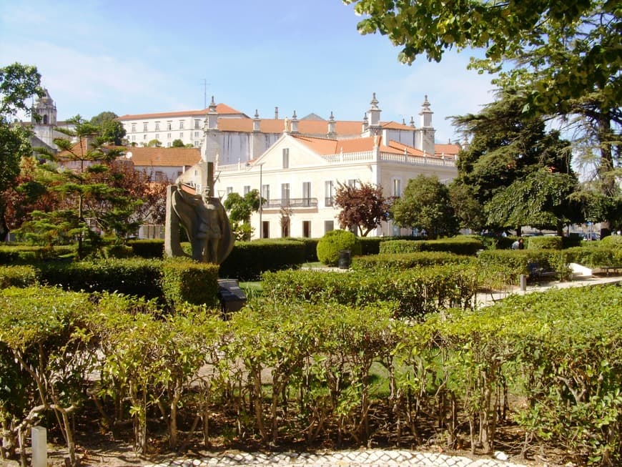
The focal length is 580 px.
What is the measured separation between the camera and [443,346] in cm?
495

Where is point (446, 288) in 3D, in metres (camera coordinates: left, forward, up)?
(-2.56, 10.97, -1.04)

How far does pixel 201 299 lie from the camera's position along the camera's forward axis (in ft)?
35.8

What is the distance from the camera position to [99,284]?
11500 mm

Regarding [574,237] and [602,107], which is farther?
[574,237]

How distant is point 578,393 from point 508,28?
14.7 ft

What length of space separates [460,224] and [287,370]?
30169 mm

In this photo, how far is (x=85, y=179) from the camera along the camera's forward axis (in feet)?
50.7

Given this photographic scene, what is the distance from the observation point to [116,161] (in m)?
38.5

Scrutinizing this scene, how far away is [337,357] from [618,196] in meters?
26.7

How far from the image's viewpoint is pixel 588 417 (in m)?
4.32

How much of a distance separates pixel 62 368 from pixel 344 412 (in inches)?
95.1

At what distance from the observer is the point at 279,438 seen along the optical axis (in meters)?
5.08

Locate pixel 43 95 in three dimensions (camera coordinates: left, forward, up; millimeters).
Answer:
(10125, 21969, 5232)

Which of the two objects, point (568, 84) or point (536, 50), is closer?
point (568, 84)

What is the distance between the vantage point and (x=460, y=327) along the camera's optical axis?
4828 mm

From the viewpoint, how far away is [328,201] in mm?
46250

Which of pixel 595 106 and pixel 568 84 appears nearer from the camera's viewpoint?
pixel 568 84

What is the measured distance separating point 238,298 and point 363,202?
25569 mm

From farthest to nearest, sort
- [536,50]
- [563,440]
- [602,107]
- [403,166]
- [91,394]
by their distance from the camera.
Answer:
[403,166]
[536,50]
[602,107]
[91,394]
[563,440]

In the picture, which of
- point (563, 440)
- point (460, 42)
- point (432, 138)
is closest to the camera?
point (563, 440)

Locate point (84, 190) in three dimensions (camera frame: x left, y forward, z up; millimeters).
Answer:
(5715, 14633, 1083)

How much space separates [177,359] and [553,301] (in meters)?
4.36
